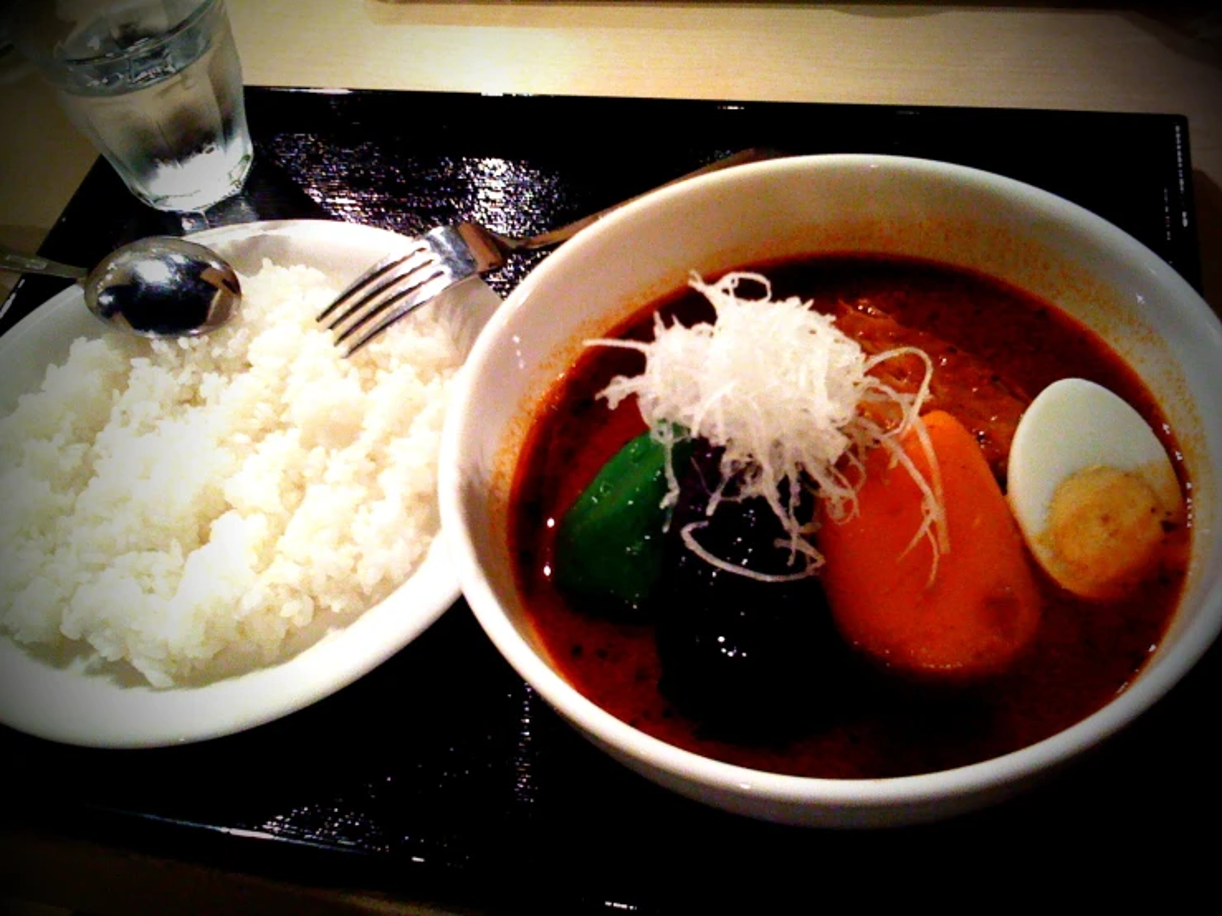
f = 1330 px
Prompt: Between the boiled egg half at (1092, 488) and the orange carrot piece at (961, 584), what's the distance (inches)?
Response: around 1.6 in

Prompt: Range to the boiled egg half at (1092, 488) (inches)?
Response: around 12.5 in

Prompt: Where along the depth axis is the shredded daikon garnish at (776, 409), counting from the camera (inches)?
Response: around 12.0 in

